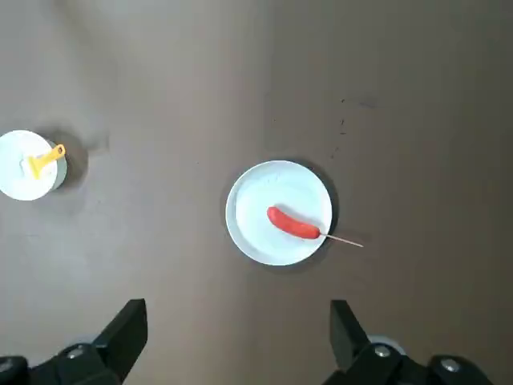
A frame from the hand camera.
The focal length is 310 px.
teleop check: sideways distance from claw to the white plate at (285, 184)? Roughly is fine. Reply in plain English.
Should be 6 cm to the right.
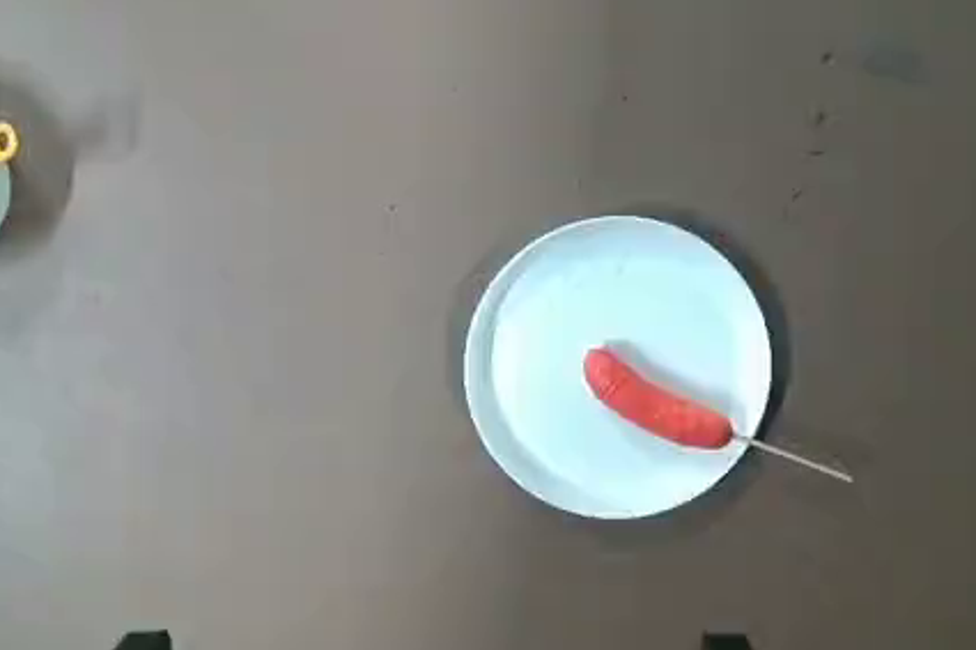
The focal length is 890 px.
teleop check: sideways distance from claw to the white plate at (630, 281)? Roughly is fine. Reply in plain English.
Should be 9 cm to the right.
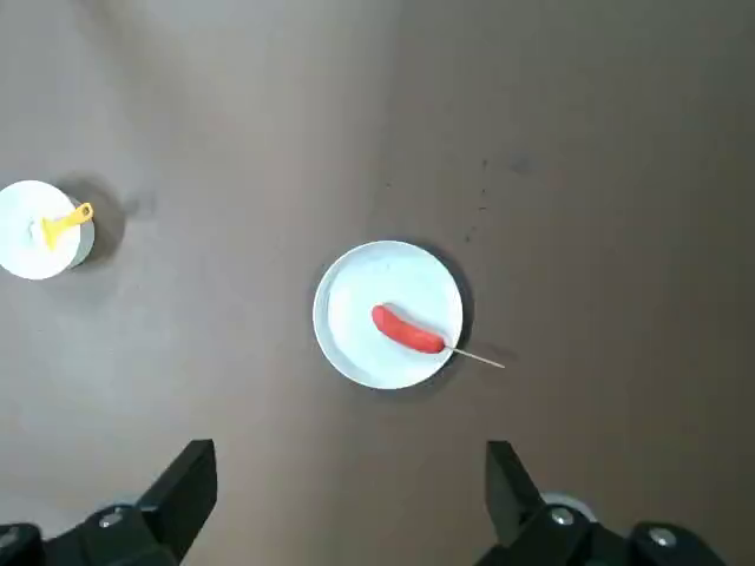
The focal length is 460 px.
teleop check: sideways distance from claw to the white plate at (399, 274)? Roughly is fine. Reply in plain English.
Should be 3 cm to the right.
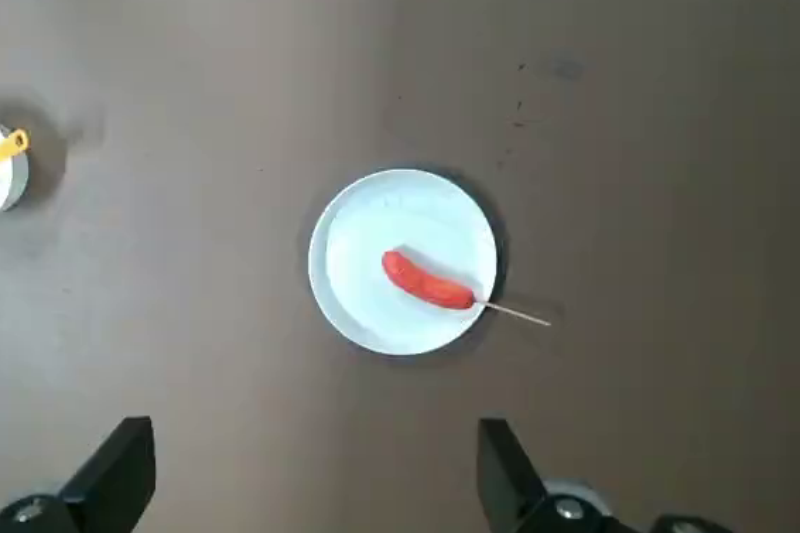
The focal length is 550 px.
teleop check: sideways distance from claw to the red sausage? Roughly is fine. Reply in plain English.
Should be 10 cm to the right.
